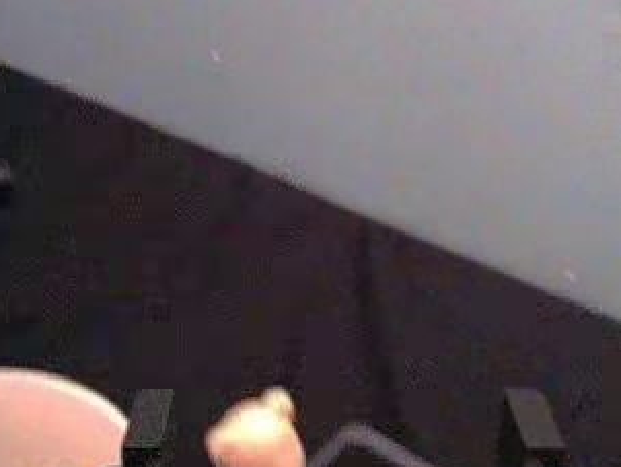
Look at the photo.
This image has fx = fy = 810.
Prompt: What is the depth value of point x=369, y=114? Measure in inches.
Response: 21.0 inches

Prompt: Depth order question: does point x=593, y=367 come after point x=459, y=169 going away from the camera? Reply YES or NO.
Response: NO

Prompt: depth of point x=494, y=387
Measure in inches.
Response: 16.5 inches

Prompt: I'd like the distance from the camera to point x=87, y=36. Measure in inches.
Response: 26.9 inches

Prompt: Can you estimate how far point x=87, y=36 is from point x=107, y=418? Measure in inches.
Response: 18.5 inches

